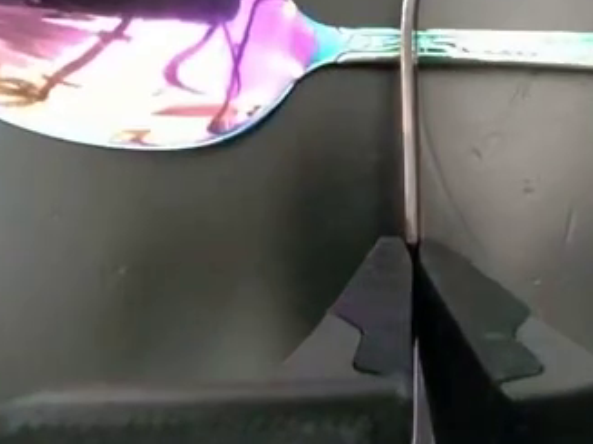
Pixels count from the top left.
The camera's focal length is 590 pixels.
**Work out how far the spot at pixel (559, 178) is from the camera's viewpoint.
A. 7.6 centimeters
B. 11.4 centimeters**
B

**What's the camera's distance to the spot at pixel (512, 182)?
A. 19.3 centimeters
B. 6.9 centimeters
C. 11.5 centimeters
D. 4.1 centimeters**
C

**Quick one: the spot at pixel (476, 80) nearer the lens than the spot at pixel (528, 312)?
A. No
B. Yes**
A

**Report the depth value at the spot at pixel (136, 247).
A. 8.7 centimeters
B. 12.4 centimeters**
B

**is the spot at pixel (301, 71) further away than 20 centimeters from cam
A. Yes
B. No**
B

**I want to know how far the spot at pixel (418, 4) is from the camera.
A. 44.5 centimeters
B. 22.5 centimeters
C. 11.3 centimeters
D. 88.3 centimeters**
C

